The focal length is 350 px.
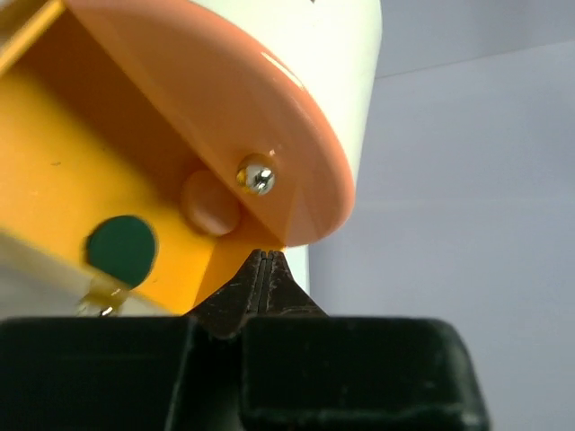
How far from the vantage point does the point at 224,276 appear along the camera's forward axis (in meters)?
0.305

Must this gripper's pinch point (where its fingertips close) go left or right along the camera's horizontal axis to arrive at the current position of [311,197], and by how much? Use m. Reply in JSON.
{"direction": "right", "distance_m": 0.024}

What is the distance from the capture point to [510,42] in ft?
1.757

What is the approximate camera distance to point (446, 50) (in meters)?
0.564

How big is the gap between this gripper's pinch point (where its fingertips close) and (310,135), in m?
0.065

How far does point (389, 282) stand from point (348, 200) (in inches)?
20.52

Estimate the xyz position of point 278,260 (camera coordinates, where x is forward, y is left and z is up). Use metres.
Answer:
(0.128, 0.001, -0.015)

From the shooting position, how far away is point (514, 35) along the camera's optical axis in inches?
20.39

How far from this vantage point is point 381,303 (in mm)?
698

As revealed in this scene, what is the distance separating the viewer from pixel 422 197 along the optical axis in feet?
2.136

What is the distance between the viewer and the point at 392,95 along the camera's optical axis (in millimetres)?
674

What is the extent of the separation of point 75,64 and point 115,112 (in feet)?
0.118

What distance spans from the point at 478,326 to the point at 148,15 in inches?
26.53

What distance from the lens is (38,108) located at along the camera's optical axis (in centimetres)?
19.8

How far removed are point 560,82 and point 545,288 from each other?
0.325 m

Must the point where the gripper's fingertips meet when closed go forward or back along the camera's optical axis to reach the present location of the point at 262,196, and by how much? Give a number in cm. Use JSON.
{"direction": "forward", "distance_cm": 7.8}

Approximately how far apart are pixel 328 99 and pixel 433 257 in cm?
55.4

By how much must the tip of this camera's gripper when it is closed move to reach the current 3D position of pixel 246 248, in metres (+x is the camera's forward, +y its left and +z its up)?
(0.157, 0.024, -0.009)

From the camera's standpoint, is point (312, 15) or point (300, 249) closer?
point (312, 15)

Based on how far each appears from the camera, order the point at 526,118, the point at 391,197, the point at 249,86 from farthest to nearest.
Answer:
the point at 391,197 > the point at 526,118 > the point at 249,86

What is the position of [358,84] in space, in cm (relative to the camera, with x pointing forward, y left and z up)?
(21.3, -4.7, 8.1)

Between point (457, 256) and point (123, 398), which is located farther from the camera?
point (457, 256)

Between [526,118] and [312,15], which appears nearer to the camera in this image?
[312,15]

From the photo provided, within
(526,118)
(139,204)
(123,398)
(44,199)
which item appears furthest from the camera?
(526,118)

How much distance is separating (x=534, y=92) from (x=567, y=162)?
12.4cm

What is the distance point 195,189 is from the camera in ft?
0.960

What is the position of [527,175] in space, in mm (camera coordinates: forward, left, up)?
(566, -401, 70)
